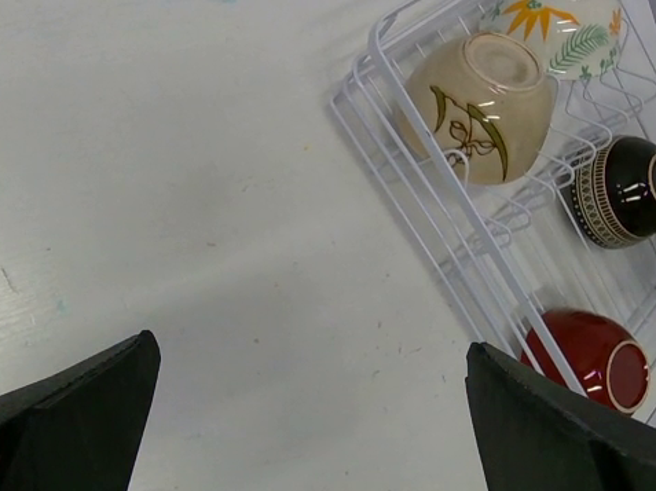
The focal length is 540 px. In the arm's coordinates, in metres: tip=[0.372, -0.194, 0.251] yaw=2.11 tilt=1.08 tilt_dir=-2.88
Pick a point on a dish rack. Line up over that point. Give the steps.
Dish rack: at (524, 228)
Where the gripper would land: (163, 352)
Offset right in the image ≈ 0.325 m
Offset up in the image ≈ 0.121 m
Image right, in the arm's axes = (cos(yaw), sin(yaw)) = (cos(2.11), sin(2.11)) = (-0.513, 0.858)
Image up, in the arm's axes = (-sin(yaw), cos(yaw)) = (-0.858, -0.513)
Move = offset right × image right + offset up × image up = 0.325 × (-0.513, 0.858) + 0.121 × (-0.858, -0.513) = (-0.271, 0.217) m
Target = tip + move = (0.372, -0.194) + (-0.271, 0.217) = (0.101, 0.023) m
Length of the move = √((-0.271)² + 0.217²) = 0.347 m
Lined up before moving (within 0.02 m)? 0.347 ≥ 0.02, so no
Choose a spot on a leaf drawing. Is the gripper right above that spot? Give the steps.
Leaf drawing: at (592, 36)
Where the gripper would land: (163, 352)
Offset right in the image ≈ 0.291 m
Offset up in the image ≈ 0.249 m
Image right, in the arm's axes = (cos(yaw), sin(yaw)) = (cos(2.11), sin(2.11)) = (-0.513, 0.858)
Image up, in the arm's axes = (-sin(yaw), cos(yaw)) = (-0.858, -0.513)
Move = offset right × image right + offset up × image up = 0.291 × (-0.513, 0.858) + 0.249 × (-0.858, -0.513) = (-0.363, 0.122) m
Target = tip + move = (0.372, -0.194) + (-0.363, 0.122) = (0.009, -0.072) m
Length of the move = √((-0.363)² + 0.122²) = 0.383 m
Lined up (within 0.02 m)? 0.383 ≥ 0.02, so no
